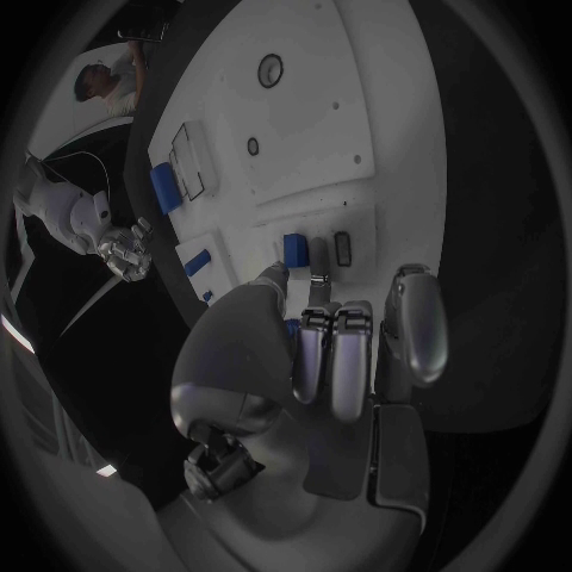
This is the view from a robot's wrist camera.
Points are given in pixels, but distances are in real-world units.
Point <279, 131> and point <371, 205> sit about 7.9 centimetres from each other.
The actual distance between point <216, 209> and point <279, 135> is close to 11.7 centimetres.
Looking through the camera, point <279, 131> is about 9.8 centimetres away.
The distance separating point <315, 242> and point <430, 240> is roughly 9.0 centimetres.
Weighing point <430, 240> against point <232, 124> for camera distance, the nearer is point <430, 240>.
